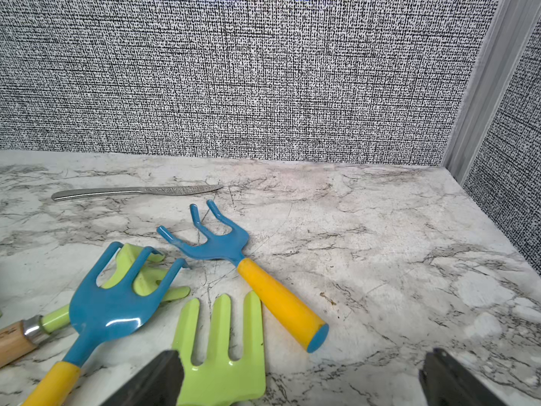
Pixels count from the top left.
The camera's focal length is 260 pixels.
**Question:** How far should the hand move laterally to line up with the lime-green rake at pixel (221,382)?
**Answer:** left 2.3 in

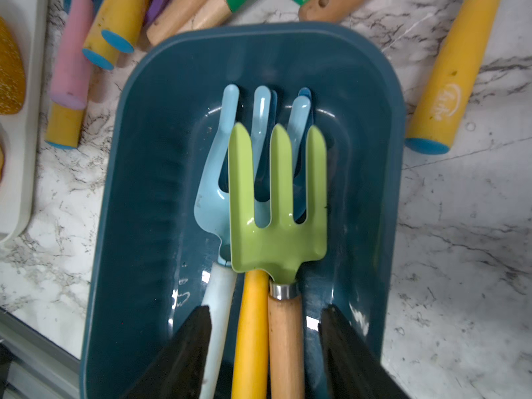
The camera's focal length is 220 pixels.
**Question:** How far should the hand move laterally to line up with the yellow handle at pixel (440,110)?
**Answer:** right 4.1 in

